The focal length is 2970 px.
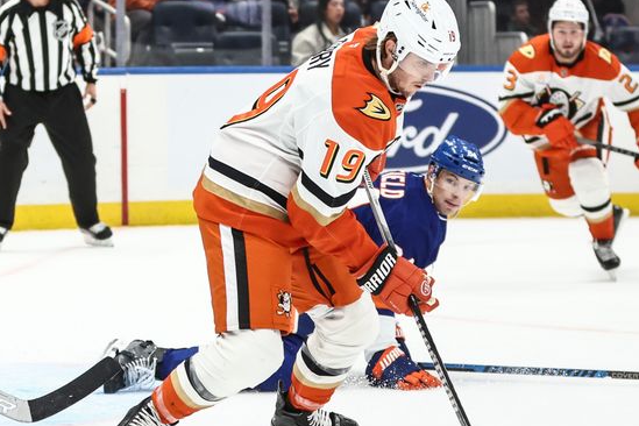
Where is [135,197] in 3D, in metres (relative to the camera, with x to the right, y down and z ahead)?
(-1.00, -0.09, 16.10)

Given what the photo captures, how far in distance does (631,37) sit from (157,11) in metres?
2.85

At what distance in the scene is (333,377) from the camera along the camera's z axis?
6273 millimetres

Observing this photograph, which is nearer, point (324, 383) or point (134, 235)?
point (324, 383)

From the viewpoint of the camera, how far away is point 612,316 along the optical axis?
10257 millimetres

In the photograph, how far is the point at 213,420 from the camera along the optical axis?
6969 mm

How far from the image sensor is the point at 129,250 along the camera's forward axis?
1411cm

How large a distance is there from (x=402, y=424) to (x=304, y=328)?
770 mm

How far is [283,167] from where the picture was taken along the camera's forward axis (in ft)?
19.4

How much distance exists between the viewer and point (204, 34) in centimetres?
1638

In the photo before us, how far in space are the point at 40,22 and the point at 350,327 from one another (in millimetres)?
8133

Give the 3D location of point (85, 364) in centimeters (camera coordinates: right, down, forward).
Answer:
(-67, 43, 844)

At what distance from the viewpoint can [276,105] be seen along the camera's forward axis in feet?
19.3

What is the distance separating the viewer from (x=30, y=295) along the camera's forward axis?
11323 millimetres

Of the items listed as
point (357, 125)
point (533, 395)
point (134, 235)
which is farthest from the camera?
point (134, 235)

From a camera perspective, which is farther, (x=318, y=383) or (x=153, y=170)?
(x=153, y=170)

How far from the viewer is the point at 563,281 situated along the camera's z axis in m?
12.1

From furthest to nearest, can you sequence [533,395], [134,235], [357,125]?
[134,235]
[533,395]
[357,125]

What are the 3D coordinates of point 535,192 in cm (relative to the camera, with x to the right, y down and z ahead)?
(124, -12, 1704)

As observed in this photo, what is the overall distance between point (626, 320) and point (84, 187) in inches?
194

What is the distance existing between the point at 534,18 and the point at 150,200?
251 cm

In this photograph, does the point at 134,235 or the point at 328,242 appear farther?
the point at 134,235

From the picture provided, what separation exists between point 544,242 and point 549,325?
5.00m
